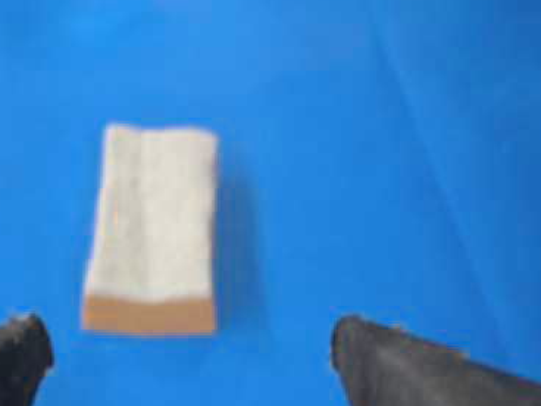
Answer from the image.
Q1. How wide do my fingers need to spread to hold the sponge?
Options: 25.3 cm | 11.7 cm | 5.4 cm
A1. 5.4 cm

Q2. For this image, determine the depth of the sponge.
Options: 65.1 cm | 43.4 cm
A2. 43.4 cm

